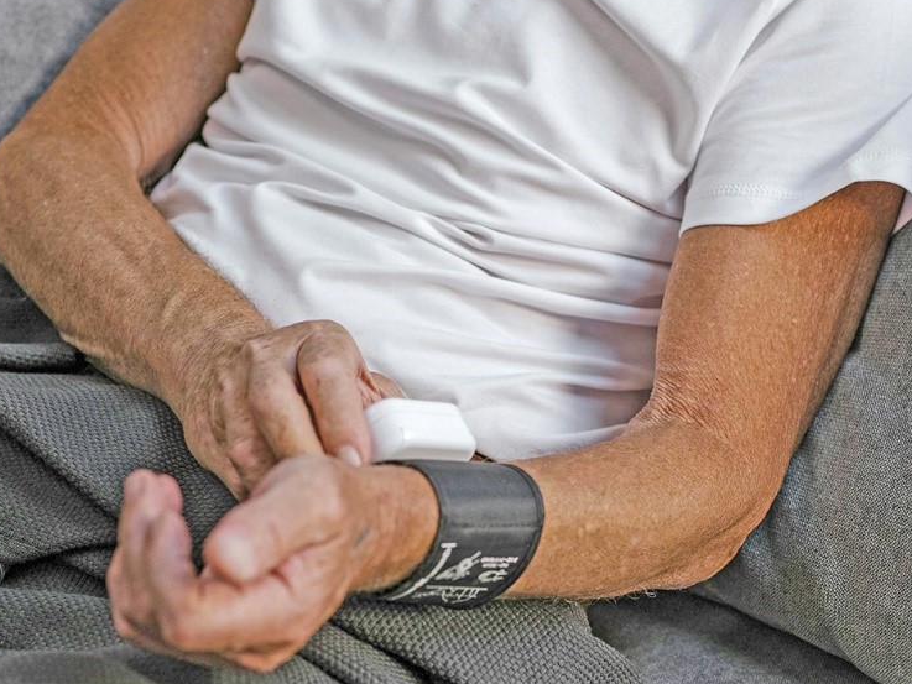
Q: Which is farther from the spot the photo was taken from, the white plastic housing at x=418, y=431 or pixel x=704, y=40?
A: pixel x=704, y=40
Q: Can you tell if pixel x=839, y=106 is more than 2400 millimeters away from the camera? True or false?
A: False.
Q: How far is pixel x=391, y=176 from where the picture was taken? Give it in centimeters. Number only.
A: 139.4
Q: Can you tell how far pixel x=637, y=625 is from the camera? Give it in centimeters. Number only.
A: 140.0
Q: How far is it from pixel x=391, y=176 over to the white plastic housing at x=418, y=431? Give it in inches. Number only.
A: 14.5
